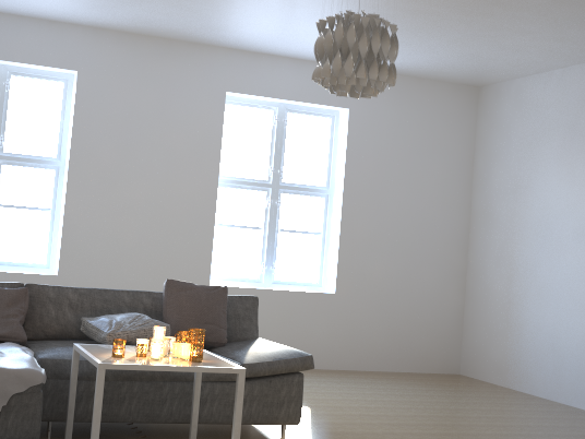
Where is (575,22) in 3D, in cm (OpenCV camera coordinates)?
(197, -137, 669)

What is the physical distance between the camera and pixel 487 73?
875cm

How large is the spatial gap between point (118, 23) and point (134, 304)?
291 cm

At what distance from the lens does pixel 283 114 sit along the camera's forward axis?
8938 mm

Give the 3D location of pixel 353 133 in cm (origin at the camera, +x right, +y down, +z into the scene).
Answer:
(56, -80, 897)

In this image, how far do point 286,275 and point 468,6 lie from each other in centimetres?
343

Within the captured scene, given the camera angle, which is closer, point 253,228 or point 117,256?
point 117,256

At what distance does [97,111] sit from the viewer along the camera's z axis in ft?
26.6

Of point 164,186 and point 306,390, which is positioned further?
point 164,186

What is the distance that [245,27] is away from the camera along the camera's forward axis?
766 centimetres

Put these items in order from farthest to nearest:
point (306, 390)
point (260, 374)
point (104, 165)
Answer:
point (104, 165) > point (306, 390) > point (260, 374)

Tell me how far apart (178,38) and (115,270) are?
2.05m

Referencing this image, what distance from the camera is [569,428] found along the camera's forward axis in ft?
22.0

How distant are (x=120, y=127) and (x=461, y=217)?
11.2 ft

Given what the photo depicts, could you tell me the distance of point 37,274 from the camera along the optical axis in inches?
312

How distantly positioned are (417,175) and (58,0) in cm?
377

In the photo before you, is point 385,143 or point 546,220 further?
point 385,143

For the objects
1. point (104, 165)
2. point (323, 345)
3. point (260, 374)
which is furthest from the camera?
point (323, 345)

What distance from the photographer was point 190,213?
8.41 m

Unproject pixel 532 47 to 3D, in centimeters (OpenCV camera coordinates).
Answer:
(188, -135, 756)

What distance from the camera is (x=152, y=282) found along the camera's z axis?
8288 millimetres

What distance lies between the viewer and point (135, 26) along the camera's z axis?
793 cm

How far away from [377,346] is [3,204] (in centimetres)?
359
